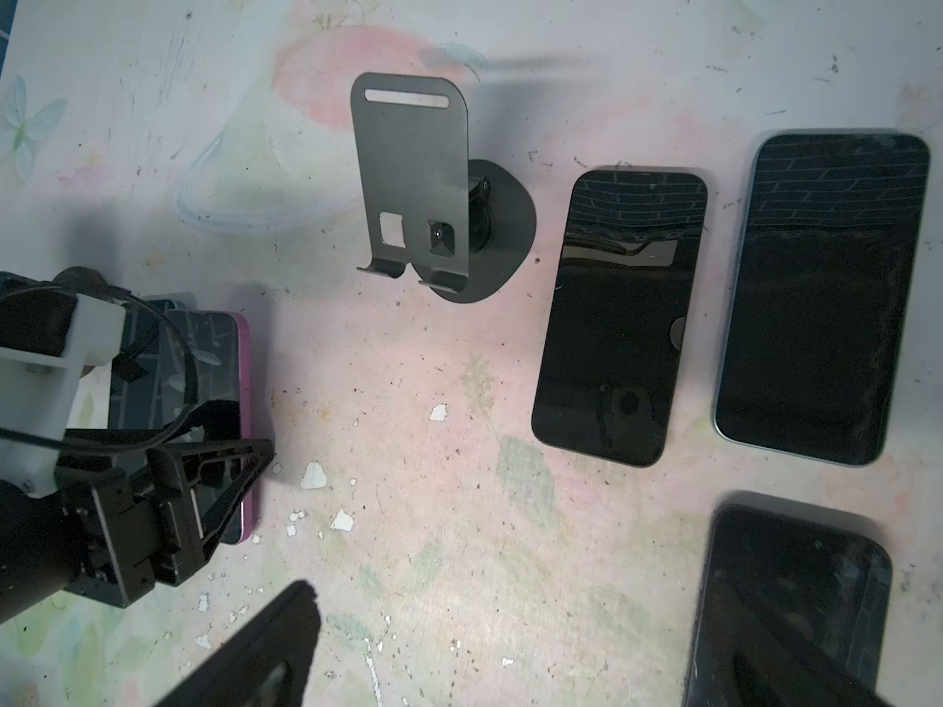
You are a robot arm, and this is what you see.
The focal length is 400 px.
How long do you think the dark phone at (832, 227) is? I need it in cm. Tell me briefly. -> Looks like 14.6 cm.
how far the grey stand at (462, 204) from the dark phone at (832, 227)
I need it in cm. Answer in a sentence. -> I get 17.7 cm.
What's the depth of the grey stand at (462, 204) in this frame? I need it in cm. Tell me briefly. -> Roughly 18.4 cm.
